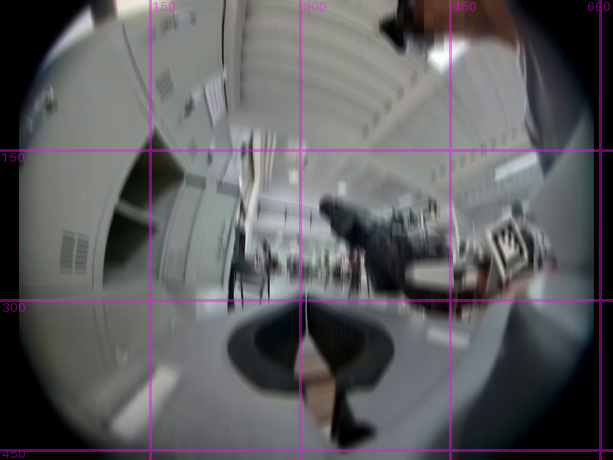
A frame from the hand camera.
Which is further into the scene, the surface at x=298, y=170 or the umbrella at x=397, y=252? the surface at x=298, y=170
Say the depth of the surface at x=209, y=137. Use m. around 0.51 metres
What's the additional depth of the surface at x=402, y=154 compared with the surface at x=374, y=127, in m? around 0.37 metres
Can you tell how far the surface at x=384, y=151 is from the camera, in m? around 1.89 metres
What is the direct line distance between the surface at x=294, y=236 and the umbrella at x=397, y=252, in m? around 5.42 metres
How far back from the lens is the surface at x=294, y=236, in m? around 5.54 metres
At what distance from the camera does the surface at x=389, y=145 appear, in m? around 1.76 metres
